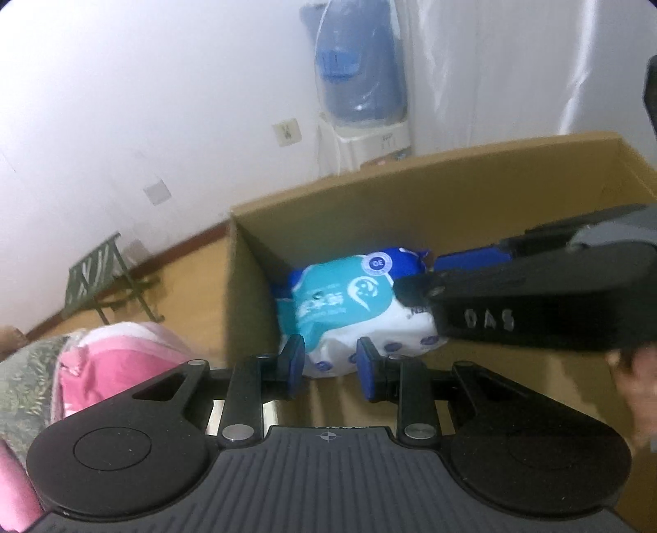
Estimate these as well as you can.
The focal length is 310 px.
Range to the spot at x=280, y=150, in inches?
37.9 inches

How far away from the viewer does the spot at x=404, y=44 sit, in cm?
50.4 centimeters

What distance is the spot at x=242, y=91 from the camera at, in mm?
764 millimeters

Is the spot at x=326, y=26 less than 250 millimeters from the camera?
no

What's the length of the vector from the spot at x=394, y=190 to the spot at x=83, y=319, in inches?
54.5 inches

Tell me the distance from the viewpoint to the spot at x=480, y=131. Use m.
0.417 meters

